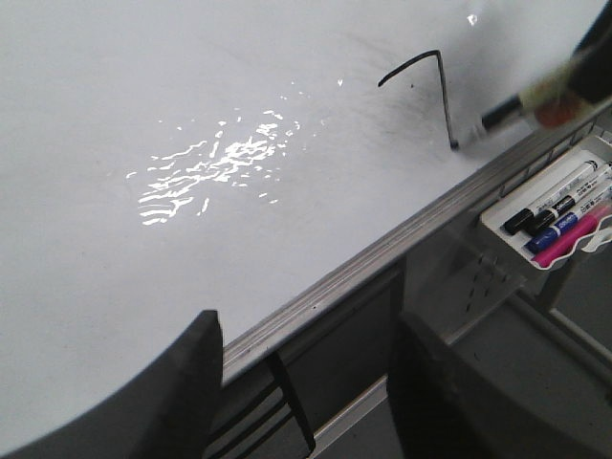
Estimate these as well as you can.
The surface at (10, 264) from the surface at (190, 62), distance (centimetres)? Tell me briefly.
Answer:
Roughly 14.2cm.
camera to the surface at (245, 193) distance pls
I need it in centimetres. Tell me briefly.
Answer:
28.6cm, roughly.
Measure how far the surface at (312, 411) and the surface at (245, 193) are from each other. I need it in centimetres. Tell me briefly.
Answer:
roughly 37.9cm
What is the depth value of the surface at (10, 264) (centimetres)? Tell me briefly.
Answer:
The depth is 23.8cm.
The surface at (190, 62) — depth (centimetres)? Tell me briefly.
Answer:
Depth: 26.9cm.
